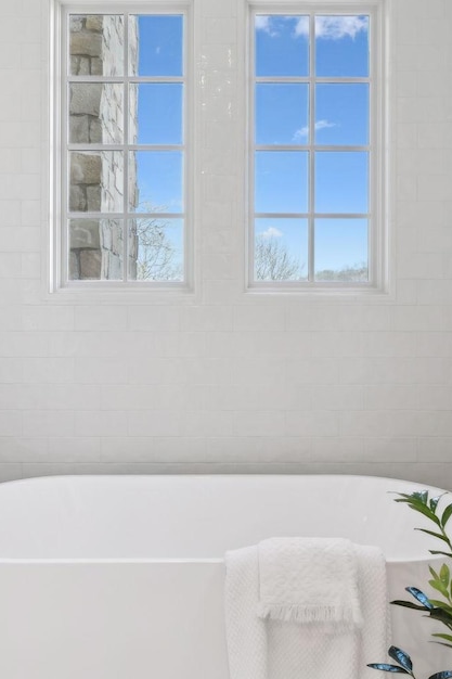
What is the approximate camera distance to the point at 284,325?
310 cm

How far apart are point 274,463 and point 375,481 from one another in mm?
421

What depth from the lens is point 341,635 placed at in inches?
79.3

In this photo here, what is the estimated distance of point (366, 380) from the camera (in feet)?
10.2

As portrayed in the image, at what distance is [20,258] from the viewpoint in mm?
3068

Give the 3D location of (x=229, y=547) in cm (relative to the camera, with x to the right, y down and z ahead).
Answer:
(1, 82, 297)

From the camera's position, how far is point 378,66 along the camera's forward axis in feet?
10.4

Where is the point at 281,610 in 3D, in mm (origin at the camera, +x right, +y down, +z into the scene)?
(146, 714, 2003)

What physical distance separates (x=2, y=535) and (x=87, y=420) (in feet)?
1.86

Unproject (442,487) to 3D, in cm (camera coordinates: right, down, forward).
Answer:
(89, 61, 311)

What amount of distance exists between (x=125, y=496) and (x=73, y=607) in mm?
901

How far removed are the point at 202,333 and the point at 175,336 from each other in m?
0.11

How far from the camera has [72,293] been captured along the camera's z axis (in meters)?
3.09

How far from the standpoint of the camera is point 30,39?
3.01 metres

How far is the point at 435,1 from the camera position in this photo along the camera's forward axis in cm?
304

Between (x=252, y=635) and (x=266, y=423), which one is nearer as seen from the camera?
(x=252, y=635)

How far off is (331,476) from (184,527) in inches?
24.0

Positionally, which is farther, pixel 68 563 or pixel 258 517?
pixel 258 517

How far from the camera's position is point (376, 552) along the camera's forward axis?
2.06 metres

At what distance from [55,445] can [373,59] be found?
2.11 m

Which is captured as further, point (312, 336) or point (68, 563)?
point (312, 336)
